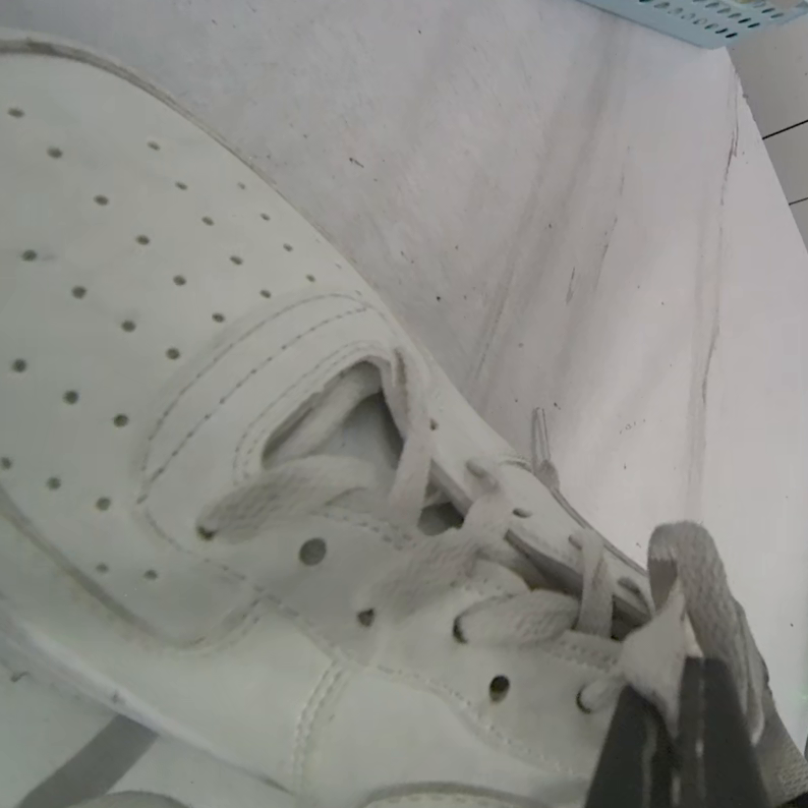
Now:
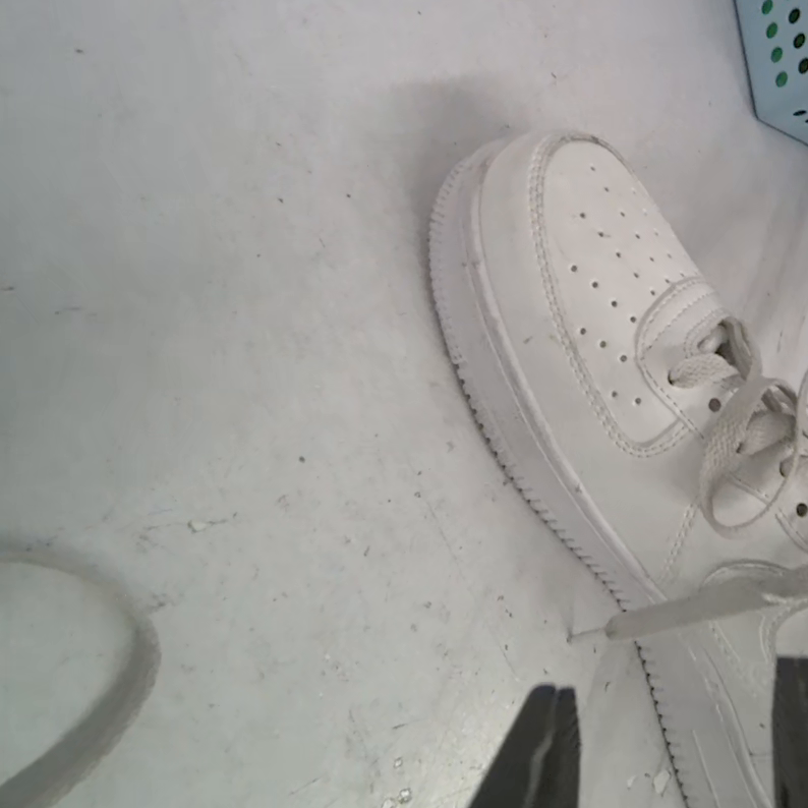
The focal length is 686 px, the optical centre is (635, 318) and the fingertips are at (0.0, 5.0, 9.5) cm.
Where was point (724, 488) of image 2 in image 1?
[355, 682]
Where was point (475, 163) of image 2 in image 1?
out of view
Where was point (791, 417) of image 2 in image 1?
[474, 535]
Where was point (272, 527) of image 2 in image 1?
out of view
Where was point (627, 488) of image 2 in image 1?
[192, 697]
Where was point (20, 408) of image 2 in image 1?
out of view
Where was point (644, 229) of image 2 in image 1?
[169, 219]
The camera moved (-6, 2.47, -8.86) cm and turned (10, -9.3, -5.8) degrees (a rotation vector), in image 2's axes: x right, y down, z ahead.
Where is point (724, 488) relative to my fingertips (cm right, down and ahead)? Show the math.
Same point in image 1: (355, 682)
Lens distortion: small
Corrected for the turn = (355, 682) rotated by (-10, 9.3, 5.8) degrees = (412, 797)
Shift in x = 412 − 724 = -312 px
Pixels from centre = 412 − 635 = -223 px
Depth = (focal length × move right − pixels from centre × move ahead) ÷ shift = (686 × (-6) − (-223) × (-8.86)) ÷ (-312) = (-4116 − 1975.78) ÷ (-312) = -6091.78 ÷ (-312) = 19.5 cm
Right of the camera ≈ 2.5 cm
Down from the camera ≈ 4.5 cm
Offset = (right, down, depth) − fingertips = (2.5, 4.5, 19.5) − (0.0, 5.0, 9.5) = (2.5, -0.5, 10.0) cm
Between the fingers? no
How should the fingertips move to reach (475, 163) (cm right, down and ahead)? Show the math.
Same point in image 1: out of view, so can't triangulate
Depth by eye ≈ 21.4 cm
Right of the camera ≈ -5.0 cm
Down from the camera ≈ -4.6 cm
Offset = (right, down, depth) − fingertips = (-5.0, -4.6, 21.4) − (0.0, 5.0, 9.5) = (-5.0, -9.6, 11.9) cm
Between the fingers? no
